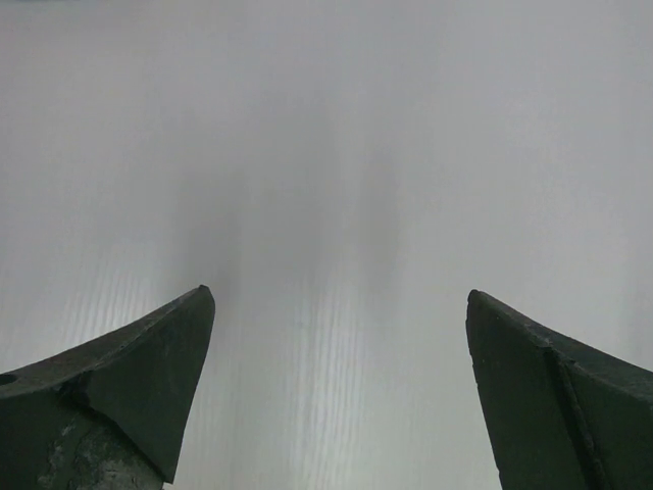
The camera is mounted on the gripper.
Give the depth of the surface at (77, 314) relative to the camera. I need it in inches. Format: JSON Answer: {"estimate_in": 10.5}
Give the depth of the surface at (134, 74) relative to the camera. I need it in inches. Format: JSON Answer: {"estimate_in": 11.5}
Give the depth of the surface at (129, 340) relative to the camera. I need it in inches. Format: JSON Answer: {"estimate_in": 3.9}
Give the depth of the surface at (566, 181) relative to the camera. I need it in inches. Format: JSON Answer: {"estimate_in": 15.4}
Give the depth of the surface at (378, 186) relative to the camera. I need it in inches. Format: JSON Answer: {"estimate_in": 13.1}
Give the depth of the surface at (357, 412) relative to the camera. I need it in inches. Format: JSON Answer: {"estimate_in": 12.2}
